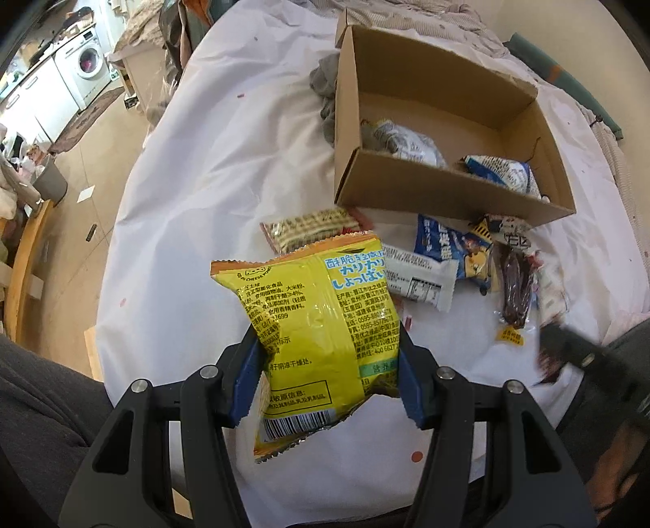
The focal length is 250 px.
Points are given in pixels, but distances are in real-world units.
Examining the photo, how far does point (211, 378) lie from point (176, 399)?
0.015m

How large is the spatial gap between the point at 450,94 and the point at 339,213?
0.238 metres

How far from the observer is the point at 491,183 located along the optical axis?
158 mm

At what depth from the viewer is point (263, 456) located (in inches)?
3.21

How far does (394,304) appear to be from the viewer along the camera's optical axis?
0.197 metres

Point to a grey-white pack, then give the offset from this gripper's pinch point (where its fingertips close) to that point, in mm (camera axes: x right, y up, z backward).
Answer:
(406, 142), offset (72, 139, -67)

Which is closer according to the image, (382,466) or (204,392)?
(204,392)

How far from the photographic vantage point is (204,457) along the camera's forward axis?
0.040m

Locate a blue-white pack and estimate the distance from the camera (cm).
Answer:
(504, 173), 21.9 cm

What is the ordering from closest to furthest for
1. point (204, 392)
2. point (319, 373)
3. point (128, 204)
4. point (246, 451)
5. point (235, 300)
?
point (204, 392)
point (319, 373)
point (246, 451)
point (235, 300)
point (128, 204)

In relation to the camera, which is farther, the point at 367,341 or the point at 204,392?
the point at 367,341

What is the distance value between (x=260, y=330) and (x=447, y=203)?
0.195 m

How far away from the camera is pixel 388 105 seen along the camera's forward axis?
27.2cm

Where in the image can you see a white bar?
[419,280]

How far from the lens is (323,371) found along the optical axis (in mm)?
85

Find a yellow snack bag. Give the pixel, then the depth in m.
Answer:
(317, 321), 0.088 m

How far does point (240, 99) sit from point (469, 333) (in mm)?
391

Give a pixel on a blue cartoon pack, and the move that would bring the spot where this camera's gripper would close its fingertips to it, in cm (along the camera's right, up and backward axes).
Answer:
(451, 248), offset (10.6, 4.5, -6.2)

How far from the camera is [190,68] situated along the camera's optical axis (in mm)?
254

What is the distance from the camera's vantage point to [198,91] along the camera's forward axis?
249mm

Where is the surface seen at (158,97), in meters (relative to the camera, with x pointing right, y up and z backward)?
(-0.445, 0.431, -0.443)

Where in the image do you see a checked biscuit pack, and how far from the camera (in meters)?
[309, 232], 0.201 meters

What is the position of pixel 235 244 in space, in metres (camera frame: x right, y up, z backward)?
(-0.080, 0.014, -0.208)
